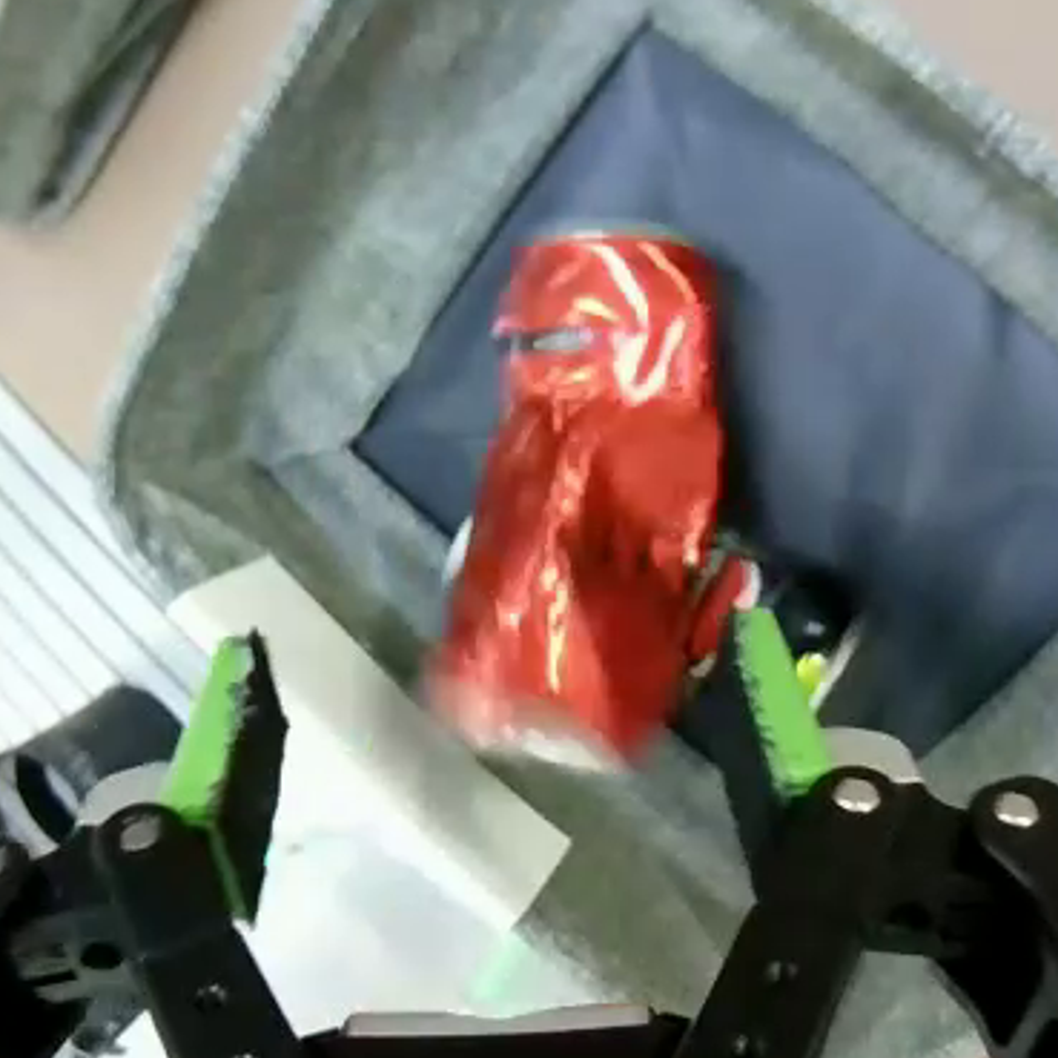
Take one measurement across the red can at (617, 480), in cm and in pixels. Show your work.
Physical span ≈ 12.2 cm
Endpoints: (570, 742), (661, 237)
Apparent span = √((661 − 570)² + (742 − 237)²) = 513 px
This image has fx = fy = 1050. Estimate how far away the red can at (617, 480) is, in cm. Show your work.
Distance from the camera = focal length × physical span ÷ apparent span = 1050 × 12.2 ÷ 513 = 25.0 cm
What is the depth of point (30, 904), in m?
0.09
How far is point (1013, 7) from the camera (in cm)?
25.3
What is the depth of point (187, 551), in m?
0.29
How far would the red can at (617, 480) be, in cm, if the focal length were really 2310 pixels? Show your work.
Distance from the camera = focal length × physical span ÷ apparent span = 2310 × 12.2 ÷ 513 = 54.9 cm
